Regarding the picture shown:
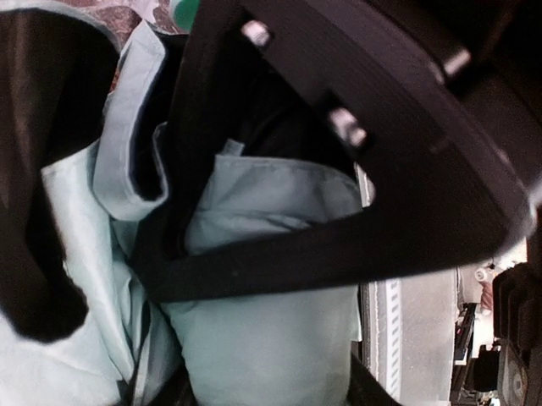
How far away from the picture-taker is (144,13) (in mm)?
101

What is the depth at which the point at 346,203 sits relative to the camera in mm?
60

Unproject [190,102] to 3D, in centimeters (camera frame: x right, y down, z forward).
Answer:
(-1.5, -2.0, 5.4)

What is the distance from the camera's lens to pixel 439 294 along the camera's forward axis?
38.2cm

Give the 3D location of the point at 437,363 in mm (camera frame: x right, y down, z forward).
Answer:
(281, 259, 365)

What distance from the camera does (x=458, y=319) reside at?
0.645 m

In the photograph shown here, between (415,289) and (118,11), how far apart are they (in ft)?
1.132

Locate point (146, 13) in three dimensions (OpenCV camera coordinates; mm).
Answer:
(-52, -84, 102)

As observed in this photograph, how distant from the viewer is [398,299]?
241 millimetres

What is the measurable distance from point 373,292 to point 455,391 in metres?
0.613

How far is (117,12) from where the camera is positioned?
0.092 metres

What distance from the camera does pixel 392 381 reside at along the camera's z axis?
0.218 metres

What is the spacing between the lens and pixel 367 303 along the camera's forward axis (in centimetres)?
19.6

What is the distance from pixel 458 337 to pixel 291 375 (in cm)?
71.4

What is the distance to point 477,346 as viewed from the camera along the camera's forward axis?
0.633m

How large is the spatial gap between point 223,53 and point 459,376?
0.825m
